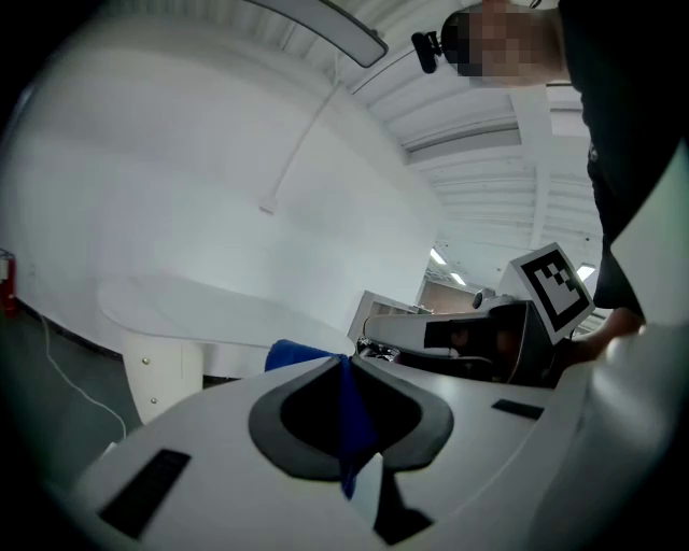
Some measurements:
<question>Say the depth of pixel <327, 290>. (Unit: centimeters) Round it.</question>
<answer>129 centimeters</answer>
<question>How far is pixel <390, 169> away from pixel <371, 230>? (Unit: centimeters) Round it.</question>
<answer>67 centimeters</answer>
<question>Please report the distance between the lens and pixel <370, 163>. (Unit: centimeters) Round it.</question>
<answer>125 centimeters</answer>
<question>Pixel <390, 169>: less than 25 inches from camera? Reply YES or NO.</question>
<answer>NO</answer>
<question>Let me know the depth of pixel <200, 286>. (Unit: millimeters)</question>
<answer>784 millimeters</answer>
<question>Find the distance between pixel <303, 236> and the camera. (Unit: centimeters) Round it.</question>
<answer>108 centimeters</answer>
